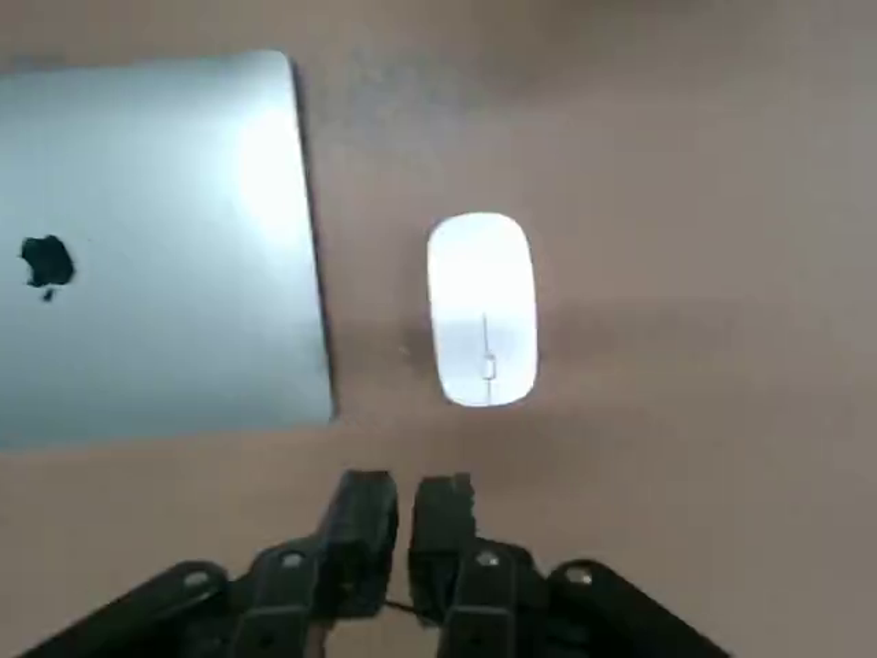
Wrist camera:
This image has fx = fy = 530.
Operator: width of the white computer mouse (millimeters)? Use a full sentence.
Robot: A gripper closing on the white computer mouse needs an opening of about 59 millimetres.
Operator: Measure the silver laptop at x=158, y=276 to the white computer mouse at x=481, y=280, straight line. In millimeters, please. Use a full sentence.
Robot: The segment joining the silver laptop at x=158, y=276 and the white computer mouse at x=481, y=280 has a length of 186 millimetres.
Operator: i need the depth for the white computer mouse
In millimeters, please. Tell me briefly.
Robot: The depth of the white computer mouse is 298 millimetres.
